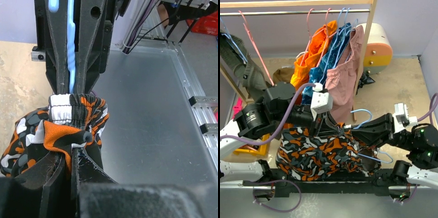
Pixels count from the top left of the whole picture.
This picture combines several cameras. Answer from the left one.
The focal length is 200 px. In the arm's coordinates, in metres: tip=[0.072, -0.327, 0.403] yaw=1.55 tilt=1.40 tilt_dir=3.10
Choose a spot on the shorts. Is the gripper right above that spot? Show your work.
Shorts: at (64, 131)
Going straight down, the gripper lands at: (70, 143)
Error right in the picture: about -0.008 m
Error up in the picture: about -0.004 m
Picture right, in the arm's axes = (cos(yaw), sin(yaw)) = (cos(1.55), sin(1.55)) = (0.021, 1.000)
Picture up, in the arm's axes = (-sin(yaw), cos(yaw)) = (-1.000, 0.021)
Move = error right * picture right + error up * picture up = -0.008 * (0.021, 1.000) + (-0.004) * (-1.000, 0.021) = (0.004, -0.008) m
New position = tip + move = (0.072, -0.327) + (0.004, -0.008) = (0.076, -0.335) m
Distance to move = sqrt(0.004^2 + (-0.008)^2) = 0.009 m
Lined up (within 0.02 m)? 0.009 < 0.02, so yes
